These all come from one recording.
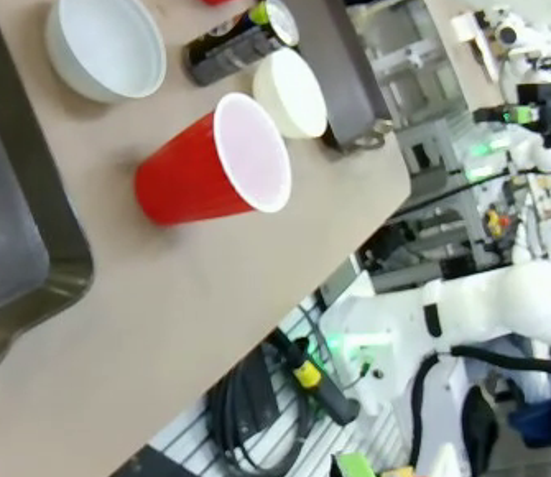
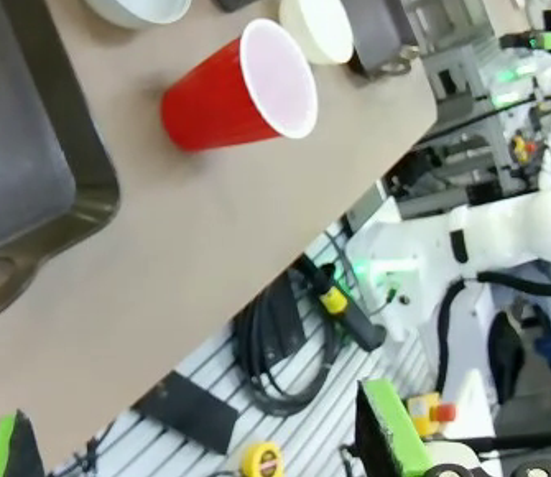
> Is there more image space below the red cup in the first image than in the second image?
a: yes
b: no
b
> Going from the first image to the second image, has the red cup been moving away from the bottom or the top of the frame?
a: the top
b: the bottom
b
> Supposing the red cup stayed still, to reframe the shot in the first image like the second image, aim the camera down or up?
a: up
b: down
b
